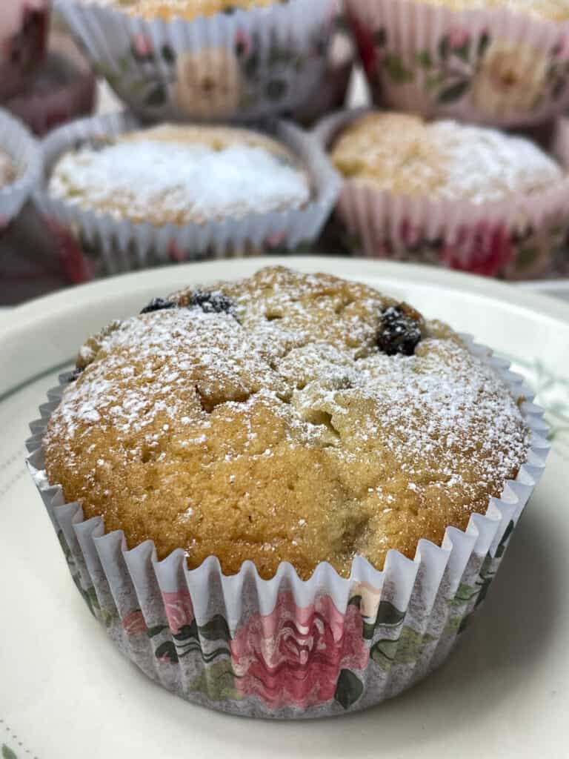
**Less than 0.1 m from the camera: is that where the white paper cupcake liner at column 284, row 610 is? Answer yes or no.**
No

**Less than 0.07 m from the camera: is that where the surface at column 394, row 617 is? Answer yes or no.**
No

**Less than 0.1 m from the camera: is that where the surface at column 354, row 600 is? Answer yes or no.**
No

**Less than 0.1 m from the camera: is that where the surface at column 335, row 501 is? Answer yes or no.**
No

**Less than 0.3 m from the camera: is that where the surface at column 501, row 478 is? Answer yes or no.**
Yes

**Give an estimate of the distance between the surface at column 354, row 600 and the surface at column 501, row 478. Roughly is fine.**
0.03 m

